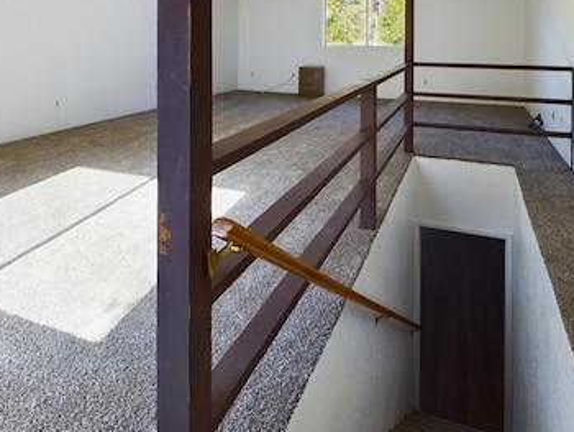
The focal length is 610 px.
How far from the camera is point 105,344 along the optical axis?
2243 mm

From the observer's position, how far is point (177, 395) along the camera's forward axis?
1.11 meters

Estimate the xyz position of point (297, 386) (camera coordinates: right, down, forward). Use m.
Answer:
(0.04, 0.55, 1.92)

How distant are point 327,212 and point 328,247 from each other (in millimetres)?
1208

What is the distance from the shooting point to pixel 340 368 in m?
2.52

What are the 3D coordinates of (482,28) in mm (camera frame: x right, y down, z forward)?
(2987, -2826, 9275)

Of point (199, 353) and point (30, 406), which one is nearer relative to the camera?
point (199, 353)

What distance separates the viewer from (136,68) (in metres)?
8.43

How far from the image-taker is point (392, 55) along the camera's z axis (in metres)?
10.0

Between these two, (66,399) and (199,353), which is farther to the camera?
(66,399)

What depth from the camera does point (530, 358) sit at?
11.8 ft

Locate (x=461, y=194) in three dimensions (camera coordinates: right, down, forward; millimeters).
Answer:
(1452, -172, 4986)

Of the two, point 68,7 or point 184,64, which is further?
point 68,7

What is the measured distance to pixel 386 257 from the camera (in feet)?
12.2

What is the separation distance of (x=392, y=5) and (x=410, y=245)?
6.39 metres

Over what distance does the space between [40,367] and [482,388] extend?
515 centimetres

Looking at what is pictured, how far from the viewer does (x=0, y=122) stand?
20.6ft

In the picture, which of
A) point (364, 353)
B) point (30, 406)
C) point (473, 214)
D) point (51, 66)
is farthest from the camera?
point (51, 66)

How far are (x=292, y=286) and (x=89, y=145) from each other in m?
4.84

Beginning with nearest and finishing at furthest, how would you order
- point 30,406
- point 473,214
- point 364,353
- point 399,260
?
point 30,406 < point 364,353 < point 399,260 < point 473,214

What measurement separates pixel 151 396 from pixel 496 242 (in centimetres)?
529

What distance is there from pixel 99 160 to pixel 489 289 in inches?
165

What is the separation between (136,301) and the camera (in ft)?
8.56
